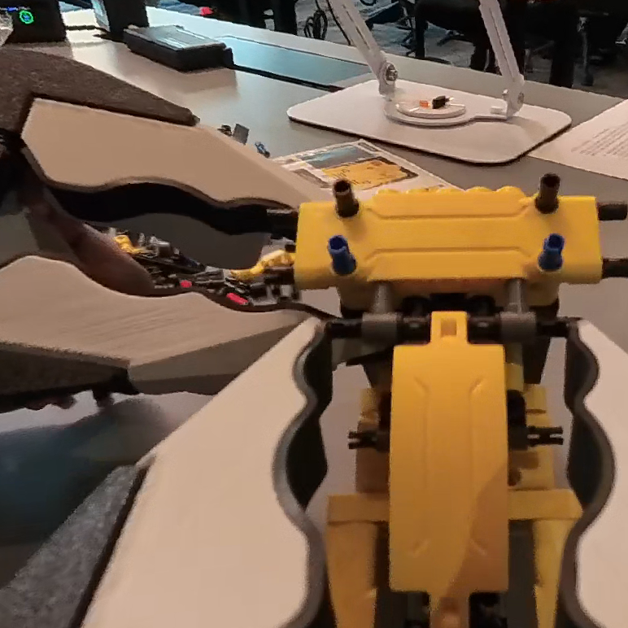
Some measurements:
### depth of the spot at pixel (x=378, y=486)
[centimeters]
17 centimetres

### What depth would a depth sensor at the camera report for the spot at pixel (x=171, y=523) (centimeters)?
9 centimetres

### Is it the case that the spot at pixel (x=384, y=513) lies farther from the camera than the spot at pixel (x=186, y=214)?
No

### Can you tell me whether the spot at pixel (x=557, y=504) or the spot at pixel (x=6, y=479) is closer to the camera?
The spot at pixel (x=557, y=504)

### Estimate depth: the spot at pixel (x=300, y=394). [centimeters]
11 centimetres

